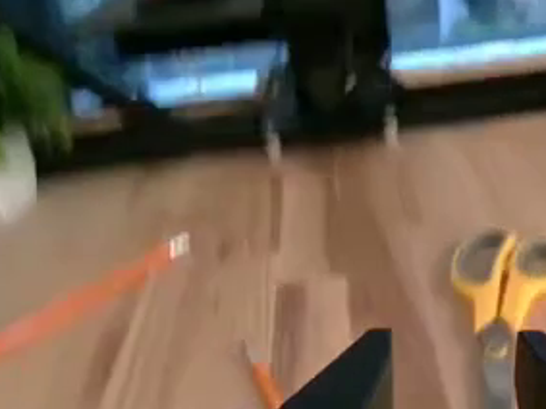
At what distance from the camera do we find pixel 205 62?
91.1cm

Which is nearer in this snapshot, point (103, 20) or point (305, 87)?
point (305, 87)

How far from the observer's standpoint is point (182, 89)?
2.595 feet

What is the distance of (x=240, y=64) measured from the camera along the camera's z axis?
904 mm

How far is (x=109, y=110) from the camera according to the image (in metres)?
0.639

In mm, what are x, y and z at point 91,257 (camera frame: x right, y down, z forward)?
(-125, 39, 480)

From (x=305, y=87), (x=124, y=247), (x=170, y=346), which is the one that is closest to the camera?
(x=170, y=346)

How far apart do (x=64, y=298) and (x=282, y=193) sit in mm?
174

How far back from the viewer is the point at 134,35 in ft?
2.956

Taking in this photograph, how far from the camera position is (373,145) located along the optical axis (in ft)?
1.840

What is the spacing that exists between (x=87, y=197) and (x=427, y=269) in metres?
0.310

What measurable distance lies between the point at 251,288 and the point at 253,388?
9.1 centimetres

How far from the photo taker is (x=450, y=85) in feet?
2.030

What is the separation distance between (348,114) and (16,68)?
0.263 meters

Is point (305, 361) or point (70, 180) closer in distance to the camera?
point (305, 361)

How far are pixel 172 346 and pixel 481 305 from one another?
17.6 centimetres

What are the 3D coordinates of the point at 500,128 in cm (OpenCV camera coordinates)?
(20.5, -7.0, 54.8)

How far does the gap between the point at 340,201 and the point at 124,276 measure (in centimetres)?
16.1

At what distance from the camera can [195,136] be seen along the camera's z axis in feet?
1.981

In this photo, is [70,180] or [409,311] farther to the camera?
[70,180]

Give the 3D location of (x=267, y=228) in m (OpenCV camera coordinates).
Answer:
(-0.002, 0.018, 0.467)

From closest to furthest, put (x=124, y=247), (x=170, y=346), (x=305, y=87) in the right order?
(x=170, y=346)
(x=124, y=247)
(x=305, y=87)

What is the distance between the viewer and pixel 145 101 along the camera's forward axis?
23.86 inches
